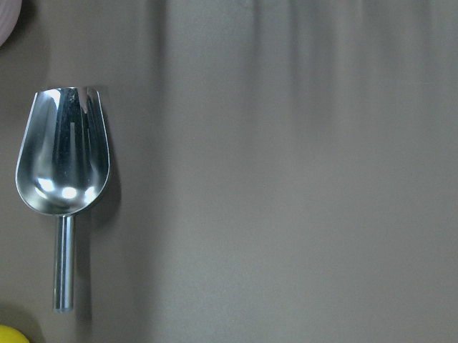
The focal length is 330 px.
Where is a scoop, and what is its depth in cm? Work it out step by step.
Location: (63, 153)
Endpoints: (16, 185), (92, 204)
Size in the image = √((92 − 16)² + (204 − 185)²) = 78 px
Physical size ≈ 7.9 cm
Depth = focal length × physical size / size in the image = 330 × 7.9 / 78 = 33.4 cm
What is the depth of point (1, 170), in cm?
38.1
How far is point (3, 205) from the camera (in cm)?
38.1
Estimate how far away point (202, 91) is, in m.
0.386
